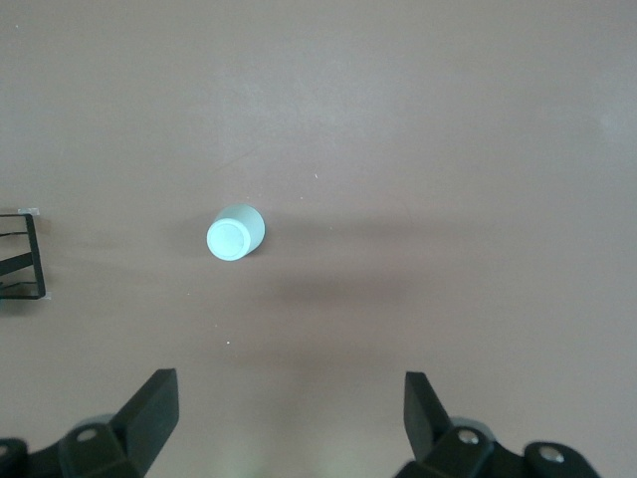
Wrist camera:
left or right of the jaws: the light blue cup at (237, 229)
left

In the gripper frame, how far must I translate up or down so I'm aligned with the light blue cup at (237, 229)? Measure in millimetres.
up 36 mm

